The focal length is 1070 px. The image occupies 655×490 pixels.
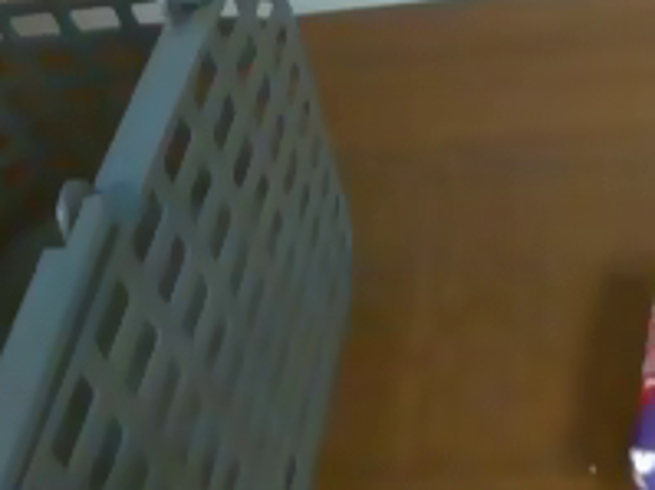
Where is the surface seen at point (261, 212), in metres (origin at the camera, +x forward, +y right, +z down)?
(0.473, -0.026, -0.014)

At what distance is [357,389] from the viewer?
59.6 cm

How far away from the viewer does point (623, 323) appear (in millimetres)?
563

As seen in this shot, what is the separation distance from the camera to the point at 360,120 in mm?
735

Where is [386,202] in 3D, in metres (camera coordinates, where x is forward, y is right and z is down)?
(0.679, 0.039, -0.027)

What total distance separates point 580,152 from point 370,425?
0.22 metres

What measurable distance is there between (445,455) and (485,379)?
4.7cm

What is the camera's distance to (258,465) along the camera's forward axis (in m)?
0.47

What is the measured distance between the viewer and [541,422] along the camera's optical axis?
54.3 centimetres

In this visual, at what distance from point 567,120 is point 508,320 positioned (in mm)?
157

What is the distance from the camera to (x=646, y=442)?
18.11 inches

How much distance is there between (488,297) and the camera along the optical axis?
0.60 m

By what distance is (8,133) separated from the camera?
0.67 metres

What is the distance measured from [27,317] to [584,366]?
33.5cm

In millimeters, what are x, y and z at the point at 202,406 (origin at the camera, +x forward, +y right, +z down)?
(412, -43, 58)

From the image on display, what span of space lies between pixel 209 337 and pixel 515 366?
210 millimetres

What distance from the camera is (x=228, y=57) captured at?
0.44 metres

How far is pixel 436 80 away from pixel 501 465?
30.3 centimetres
